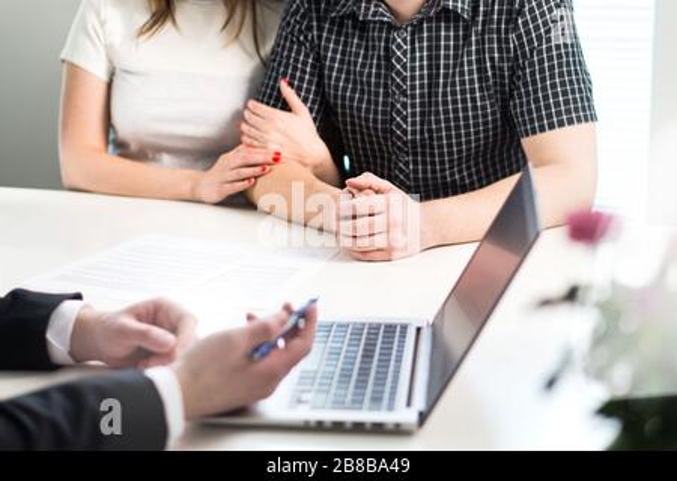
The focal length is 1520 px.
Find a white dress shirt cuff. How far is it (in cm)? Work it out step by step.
Location: (169, 400)
Endpoints: (161, 367), (178, 438)
Span in pixels = sqrt((178 - 161)^2 + (438 - 367)^2) = 73 px
True span: about 6.4 cm
Distance from the camera = focal length * true span / span in pixels = 1520 * 6.4 / 73 = 133.3 cm
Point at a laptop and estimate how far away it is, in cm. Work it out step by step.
Location: (402, 349)
Endpoints: (227, 424), (537, 235)
Span in pixels = sqrt((537 - 227)^2 + (424 - 235)^2) = 363 px
True span: about 34.5 cm
Distance from the camera = focal length * true span / span in pixels = 1520 * 34.5 / 363 = 144.5 cm
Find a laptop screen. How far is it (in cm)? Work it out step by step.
Location: (483, 284)
Endpoints: (423, 414), (528, 167)
Span in pixels = sqrt((528 - 423)^2 + (414 - 167)^2) = 268 px
True span: about 25.6 cm
Distance from the camera = focal length * true span / span in pixels = 1520 * 25.6 / 268 = 145.2 cm
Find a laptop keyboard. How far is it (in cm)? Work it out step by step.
Location: (352, 367)
Endpoints: (292, 397), (411, 328)
Span in pixels = sqrt((411 - 292)^2 + (397 - 328)^2) = 138 px
True span: about 13.3 cm
Distance from the camera = focal length * true span / span in pixels = 1520 * 13.3 / 138 = 146.5 cm
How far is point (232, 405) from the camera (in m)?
1.363
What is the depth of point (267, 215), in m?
2.160
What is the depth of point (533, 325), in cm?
160.9
